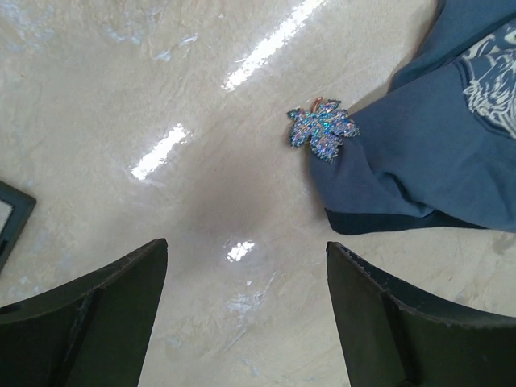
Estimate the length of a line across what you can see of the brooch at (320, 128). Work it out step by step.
Physical size ≈ 3.5 cm
Opposite edges: (298, 108), (339, 145)
Size in the image = √((339 − 298)² + (145 − 108)²) = 55 px
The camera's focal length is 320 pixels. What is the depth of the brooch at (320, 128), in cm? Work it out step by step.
Distance from the camera = focal length × physical size / size in the image = 320 × 3.5 / 55 = 20.4 cm
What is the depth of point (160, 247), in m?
0.139
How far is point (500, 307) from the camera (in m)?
0.244
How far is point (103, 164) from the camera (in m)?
0.194
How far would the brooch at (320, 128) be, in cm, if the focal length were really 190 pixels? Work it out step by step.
Distance from the camera = focal length × physical size / size in the image = 190 × 3.5 / 55 = 12.1 cm
